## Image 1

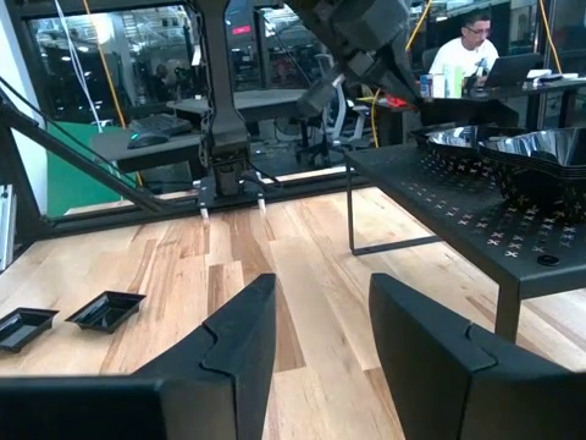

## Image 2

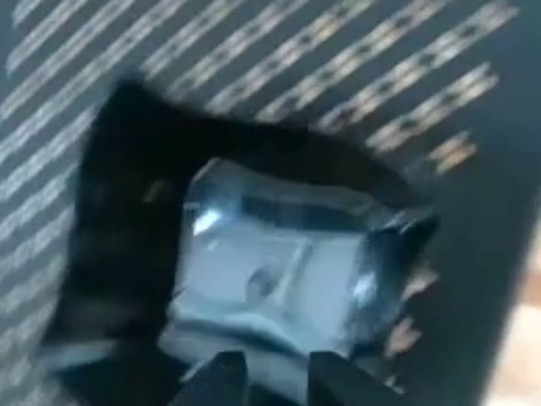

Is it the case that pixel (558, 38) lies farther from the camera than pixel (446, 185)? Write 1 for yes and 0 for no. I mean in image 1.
1
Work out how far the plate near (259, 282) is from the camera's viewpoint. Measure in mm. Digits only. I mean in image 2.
169
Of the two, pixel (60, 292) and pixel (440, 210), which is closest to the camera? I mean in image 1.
pixel (440, 210)
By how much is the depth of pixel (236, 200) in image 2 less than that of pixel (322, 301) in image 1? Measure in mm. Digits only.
258
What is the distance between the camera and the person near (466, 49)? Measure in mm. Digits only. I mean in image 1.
2585
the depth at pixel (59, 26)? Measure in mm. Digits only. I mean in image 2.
213
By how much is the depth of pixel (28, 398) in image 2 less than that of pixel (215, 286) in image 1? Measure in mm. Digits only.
268
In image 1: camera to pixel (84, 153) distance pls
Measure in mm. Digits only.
704
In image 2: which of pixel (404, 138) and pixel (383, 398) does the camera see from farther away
pixel (404, 138)
